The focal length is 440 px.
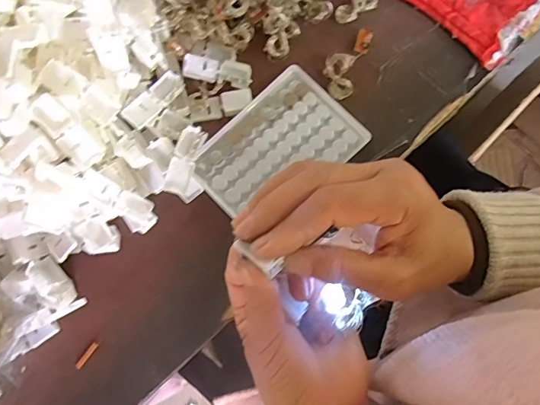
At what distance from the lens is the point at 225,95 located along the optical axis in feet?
1.250

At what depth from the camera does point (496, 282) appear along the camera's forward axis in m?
0.261

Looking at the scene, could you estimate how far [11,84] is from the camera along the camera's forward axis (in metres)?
0.298

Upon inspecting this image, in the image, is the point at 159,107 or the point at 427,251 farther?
the point at 159,107

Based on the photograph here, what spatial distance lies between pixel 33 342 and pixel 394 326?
0.294 metres

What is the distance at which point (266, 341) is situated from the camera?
0.811 feet

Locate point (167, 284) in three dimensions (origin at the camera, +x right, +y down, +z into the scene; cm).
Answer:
(-8.1, 6.5, 35.9)

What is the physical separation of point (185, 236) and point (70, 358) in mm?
133

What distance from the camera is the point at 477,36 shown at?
38.0cm

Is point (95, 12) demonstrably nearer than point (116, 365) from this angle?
Yes

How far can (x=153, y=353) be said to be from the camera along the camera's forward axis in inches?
13.98

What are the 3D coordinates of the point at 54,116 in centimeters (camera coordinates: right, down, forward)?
(-15.2, -6.1, 32.1)

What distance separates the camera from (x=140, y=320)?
1.168 ft

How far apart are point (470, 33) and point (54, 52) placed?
1.116ft

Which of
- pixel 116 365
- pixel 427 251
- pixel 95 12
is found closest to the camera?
pixel 427 251

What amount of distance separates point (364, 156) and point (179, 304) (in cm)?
19.5

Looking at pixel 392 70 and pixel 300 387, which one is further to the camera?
pixel 392 70

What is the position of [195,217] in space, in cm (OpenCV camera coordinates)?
(-6.1, 1.2, 36.9)

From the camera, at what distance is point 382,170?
0.764 feet

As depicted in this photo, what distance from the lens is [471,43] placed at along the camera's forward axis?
1.242 feet

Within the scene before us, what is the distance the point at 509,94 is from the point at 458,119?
0.099 m

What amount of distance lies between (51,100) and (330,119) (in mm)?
212

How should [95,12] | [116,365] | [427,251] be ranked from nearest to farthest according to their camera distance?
[427,251], [95,12], [116,365]
